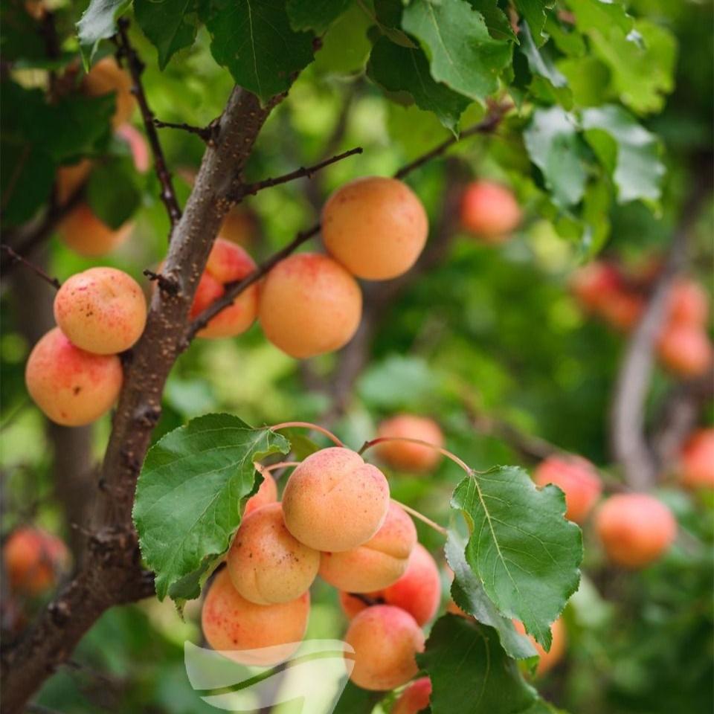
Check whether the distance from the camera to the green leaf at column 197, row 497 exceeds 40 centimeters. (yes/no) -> yes
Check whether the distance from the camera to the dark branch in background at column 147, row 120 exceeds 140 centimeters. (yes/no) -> no
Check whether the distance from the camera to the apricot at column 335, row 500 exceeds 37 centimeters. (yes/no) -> yes
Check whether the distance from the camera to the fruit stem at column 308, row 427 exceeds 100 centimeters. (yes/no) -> no
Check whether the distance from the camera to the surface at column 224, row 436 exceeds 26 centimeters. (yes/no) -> yes
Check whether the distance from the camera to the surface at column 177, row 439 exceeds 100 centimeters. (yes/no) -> no
